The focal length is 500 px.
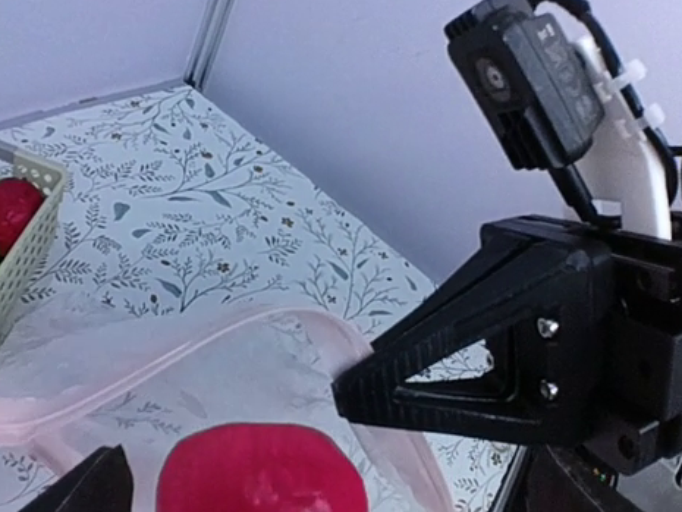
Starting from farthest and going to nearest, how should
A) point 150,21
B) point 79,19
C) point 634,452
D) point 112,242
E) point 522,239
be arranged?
1. point 150,21
2. point 79,19
3. point 112,242
4. point 522,239
5. point 634,452

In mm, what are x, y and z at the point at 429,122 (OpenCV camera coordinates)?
(119, -178, 648)

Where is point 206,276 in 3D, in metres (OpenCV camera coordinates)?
(-0.141, 0.022, 0.512)

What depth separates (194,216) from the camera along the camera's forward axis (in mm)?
565

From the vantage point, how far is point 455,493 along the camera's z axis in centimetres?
44.8

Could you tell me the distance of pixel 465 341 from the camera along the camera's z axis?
138mm

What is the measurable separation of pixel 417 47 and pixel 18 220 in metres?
0.513

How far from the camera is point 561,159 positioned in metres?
0.134

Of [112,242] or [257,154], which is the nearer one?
[112,242]

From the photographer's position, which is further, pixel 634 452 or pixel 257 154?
pixel 257 154

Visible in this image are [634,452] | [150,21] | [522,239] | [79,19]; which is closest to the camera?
[634,452]

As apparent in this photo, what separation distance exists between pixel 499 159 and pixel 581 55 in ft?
1.677

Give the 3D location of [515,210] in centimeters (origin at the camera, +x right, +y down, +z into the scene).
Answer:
(23.0, -5.8, 63.0)

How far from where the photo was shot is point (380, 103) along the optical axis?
0.673m

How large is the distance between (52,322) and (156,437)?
0.461ft

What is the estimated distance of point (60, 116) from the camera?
1.896 ft

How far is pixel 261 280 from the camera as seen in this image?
21.32 inches

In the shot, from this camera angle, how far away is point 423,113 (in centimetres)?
64.8

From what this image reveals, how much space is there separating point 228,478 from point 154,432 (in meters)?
0.272

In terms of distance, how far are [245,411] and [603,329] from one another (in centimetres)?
34.0

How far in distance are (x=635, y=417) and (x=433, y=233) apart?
23.31 inches

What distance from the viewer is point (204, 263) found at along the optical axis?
20.56 inches
